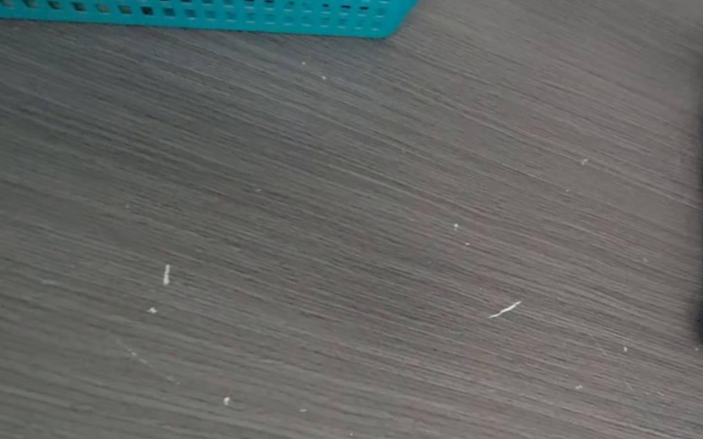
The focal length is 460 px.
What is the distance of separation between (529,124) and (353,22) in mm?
135

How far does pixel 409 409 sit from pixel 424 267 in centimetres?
7.7

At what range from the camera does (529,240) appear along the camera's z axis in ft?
0.937

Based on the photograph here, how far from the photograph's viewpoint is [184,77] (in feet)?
0.957

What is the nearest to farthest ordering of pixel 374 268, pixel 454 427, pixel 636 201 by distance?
pixel 454 427, pixel 374 268, pixel 636 201

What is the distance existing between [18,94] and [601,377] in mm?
358

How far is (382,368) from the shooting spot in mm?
243

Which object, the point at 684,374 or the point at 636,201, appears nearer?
the point at 684,374

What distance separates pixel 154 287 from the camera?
0.244 m

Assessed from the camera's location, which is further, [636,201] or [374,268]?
[636,201]

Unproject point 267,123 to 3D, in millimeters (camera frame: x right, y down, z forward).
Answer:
(-47, -51, 289)

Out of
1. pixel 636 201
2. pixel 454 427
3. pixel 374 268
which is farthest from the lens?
pixel 636 201

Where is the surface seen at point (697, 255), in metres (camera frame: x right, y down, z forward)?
(0.250, 0.024, 0.302)

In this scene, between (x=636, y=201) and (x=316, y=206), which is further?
(x=636, y=201)

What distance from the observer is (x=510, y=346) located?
257 mm

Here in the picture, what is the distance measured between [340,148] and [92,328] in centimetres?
15.8

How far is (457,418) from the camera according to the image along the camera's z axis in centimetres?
23.8

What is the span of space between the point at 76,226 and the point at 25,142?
51 mm

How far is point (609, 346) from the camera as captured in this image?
0.266 metres

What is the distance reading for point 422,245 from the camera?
0.896 feet

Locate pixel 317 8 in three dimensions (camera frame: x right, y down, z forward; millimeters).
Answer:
(-17, -112, 283)

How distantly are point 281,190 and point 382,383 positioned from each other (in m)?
0.117

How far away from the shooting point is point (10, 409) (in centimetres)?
21.5
